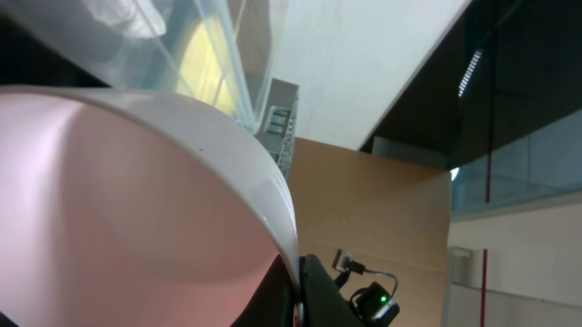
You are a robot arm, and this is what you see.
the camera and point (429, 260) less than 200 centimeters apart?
yes
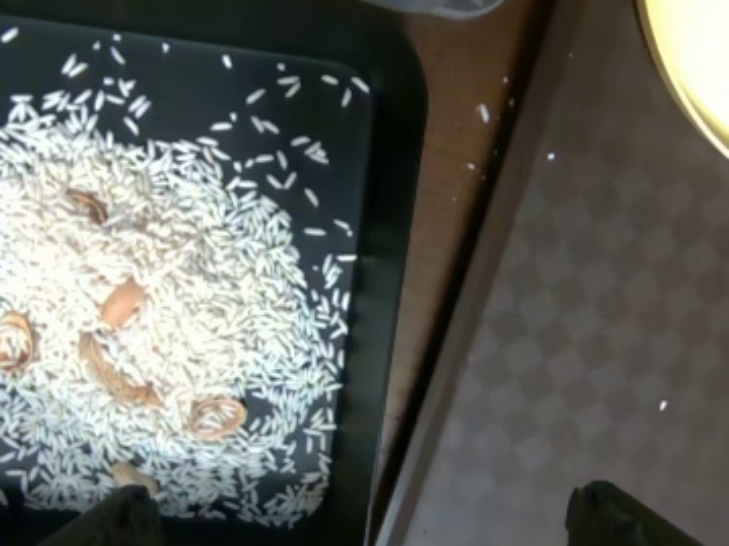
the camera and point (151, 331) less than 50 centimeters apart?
yes
